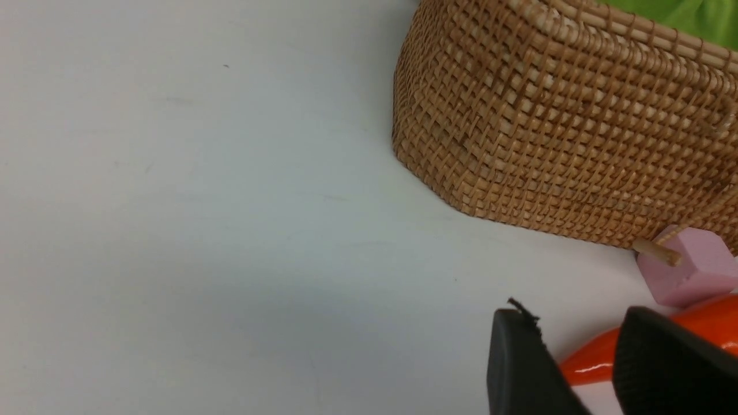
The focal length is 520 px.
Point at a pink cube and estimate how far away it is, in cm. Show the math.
Pixel: (703, 278)
Endpoints: (673, 237), (705, 299)
Apparent span = sqrt((705 - 673)**2 + (299 - 237)**2) = 70 px
Physical span ~ 3.9 cm
Depth = focal length * physical span / apparent span = 520 * 3.9 / 70 = 29.0 cm
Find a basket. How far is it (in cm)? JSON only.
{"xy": [565, 125], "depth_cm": 26.4}
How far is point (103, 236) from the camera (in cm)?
23.1
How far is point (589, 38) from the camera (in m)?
0.235
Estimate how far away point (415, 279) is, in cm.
26.6
